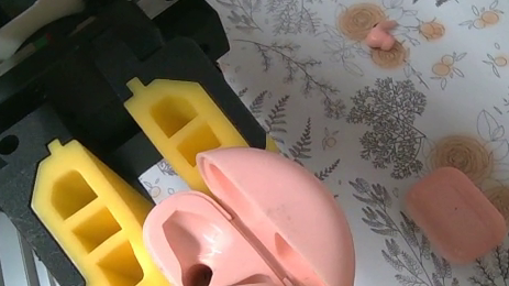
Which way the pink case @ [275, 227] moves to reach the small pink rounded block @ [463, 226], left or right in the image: right.
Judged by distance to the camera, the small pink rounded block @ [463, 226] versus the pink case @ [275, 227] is farther.
